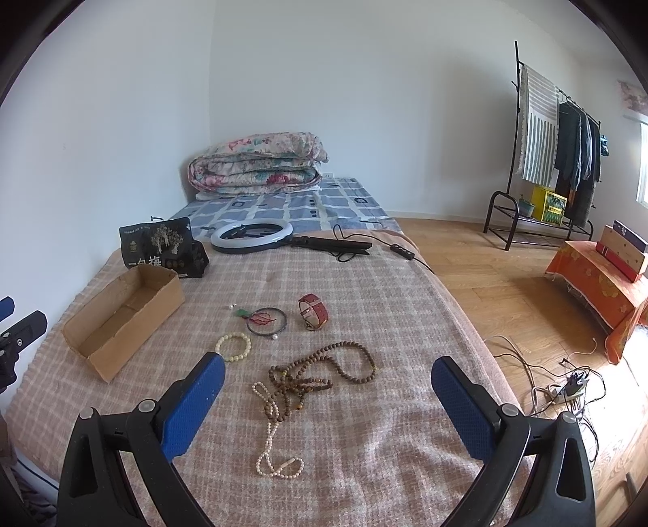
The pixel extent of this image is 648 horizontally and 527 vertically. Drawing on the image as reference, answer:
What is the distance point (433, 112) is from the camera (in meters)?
1.40

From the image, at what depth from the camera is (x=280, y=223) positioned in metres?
0.79

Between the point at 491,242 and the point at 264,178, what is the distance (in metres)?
1.62

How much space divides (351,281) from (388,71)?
65.53 inches

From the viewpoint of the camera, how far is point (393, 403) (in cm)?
28.4

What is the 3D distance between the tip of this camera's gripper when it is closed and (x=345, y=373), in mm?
219

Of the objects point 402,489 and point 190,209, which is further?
point 190,209

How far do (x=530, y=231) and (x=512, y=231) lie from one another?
748mm

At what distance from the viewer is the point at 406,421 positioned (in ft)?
0.86

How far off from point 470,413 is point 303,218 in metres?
0.91

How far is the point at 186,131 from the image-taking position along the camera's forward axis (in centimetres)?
105.9

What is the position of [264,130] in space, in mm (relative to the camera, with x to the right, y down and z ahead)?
(-423, -1031, 1441)

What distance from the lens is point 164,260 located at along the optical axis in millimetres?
511

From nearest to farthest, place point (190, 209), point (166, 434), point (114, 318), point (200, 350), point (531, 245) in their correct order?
point (166, 434)
point (200, 350)
point (114, 318)
point (190, 209)
point (531, 245)

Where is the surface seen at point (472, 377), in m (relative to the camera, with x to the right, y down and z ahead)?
(0.220, 0.143, 0.311)

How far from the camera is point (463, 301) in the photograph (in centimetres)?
100.2

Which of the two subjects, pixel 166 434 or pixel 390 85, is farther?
pixel 390 85

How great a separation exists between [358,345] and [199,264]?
411 millimetres

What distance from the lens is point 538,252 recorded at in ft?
4.86

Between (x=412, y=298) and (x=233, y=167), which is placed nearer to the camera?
(x=412, y=298)

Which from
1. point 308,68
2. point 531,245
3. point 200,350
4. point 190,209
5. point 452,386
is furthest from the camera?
point 531,245

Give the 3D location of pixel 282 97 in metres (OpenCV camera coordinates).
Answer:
(-0.291, -1.237, 1.321)

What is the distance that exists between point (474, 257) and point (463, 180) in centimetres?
79.3

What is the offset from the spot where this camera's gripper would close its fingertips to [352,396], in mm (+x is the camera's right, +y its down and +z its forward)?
(33, 114, 174)

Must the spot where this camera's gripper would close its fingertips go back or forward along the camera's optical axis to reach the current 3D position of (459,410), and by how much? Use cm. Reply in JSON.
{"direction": "back", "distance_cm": 5.4}

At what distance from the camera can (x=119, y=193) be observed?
2.075ft

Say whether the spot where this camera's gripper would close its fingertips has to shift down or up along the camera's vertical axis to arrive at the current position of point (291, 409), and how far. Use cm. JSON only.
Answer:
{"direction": "down", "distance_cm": 12.4}
